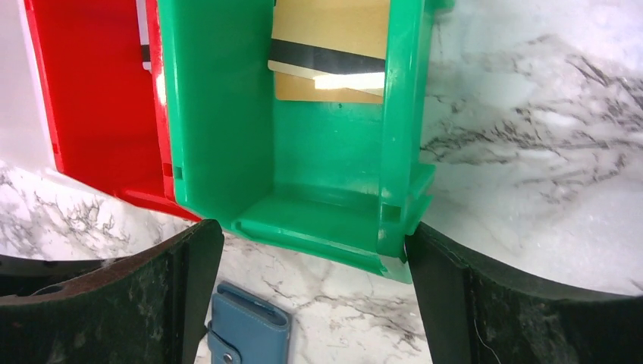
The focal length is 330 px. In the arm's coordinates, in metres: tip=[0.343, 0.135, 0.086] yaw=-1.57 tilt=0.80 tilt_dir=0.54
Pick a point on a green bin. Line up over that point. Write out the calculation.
Green bin: at (221, 114)
Where the gripper would land: (364, 195)
Gap right in the image ~ -0.060 m
Gap up in the image ~ 0.050 m
Image right, in the arm's axes = (cos(yaw), sin(yaw)) = (cos(-1.57), sin(-1.57)) = (0.001, -1.000)
Image up, in the arm's axes = (-sin(yaw), cos(yaw)) = (1.000, 0.001)
Move = gap right * image right + gap up * image up = -0.060 * (0.001, -1.000) + 0.050 * (1.000, 0.001) = (0.050, 0.060) m
New position = tip + move = (0.343, 0.135) + (0.050, 0.060) = (0.393, 0.195) m
Distance to move = sqrt(0.050**2 + 0.060**2) = 0.078 m
Lined up before moving (within 0.02 m)? 0.078 >= 0.02, so no
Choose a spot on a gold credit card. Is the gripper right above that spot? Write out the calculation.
Gold credit card: at (326, 31)
Where the gripper would land: (364, 195)
Gap right in the image ~ -0.015 m
Gap up in the image ~ 0.092 m
Image right, in the arm's axes = (cos(yaw), sin(yaw)) = (cos(-1.57), sin(-1.57)) = (0.001, -1.000)
Image up, in the arm's axes = (-sin(yaw), cos(yaw)) = (1.000, 0.001)
Move = gap right * image right + gap up * image up = -0.015 * (0.001, -1.000) + 0.092 * (1.000, 0.001) = (0.092, 0.015) m
New position = tip + move = (0.343, 0.135) + (0.092, 0.015) = (0.435, 0.150) m
Distance to move = sqrt(0.092**2 + 0.015**2) = 0.093 m
Lined up (within 0.02 m)? 0.093 >= 0.02, so no
